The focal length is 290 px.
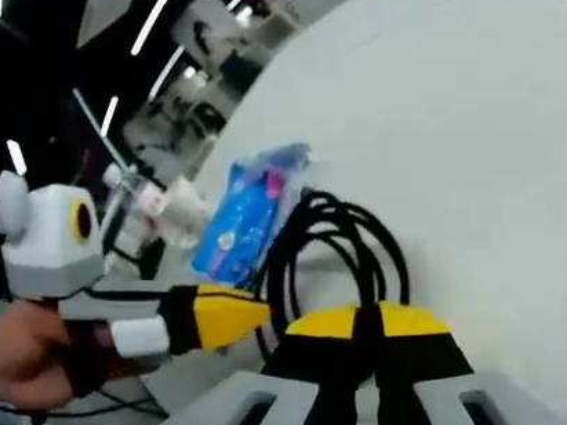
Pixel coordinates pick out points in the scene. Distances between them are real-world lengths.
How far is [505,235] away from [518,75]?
0.13 meters

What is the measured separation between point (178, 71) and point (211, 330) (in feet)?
14.72

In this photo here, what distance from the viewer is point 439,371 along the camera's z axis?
5.9cm

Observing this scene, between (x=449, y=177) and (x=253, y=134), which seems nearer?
(x=449, y=177)

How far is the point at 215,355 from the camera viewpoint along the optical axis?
0.842 ft

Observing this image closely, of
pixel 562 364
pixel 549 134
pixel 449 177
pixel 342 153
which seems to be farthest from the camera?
pixel 342 153

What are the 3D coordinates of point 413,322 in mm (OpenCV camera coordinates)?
(42, 39, 88)

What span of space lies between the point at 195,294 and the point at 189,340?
0.106 feet

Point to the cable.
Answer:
(330,243)

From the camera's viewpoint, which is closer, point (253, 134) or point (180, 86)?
point (253, 134)

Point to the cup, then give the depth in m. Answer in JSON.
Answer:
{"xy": [185, 211], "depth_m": 0.372}

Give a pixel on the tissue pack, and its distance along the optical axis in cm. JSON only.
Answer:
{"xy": [249, 215], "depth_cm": 30.5}

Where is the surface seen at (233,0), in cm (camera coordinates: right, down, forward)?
(-83.9, -270.1, 310.5)

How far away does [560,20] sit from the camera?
0.12 m

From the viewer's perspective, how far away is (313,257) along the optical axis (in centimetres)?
21.7

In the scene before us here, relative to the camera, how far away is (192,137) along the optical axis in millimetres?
4006

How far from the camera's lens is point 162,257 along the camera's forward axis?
587 mm

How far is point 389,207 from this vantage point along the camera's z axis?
7.40 inches

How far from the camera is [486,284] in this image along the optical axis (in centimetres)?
11.2

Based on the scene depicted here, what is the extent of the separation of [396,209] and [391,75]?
0.615ft
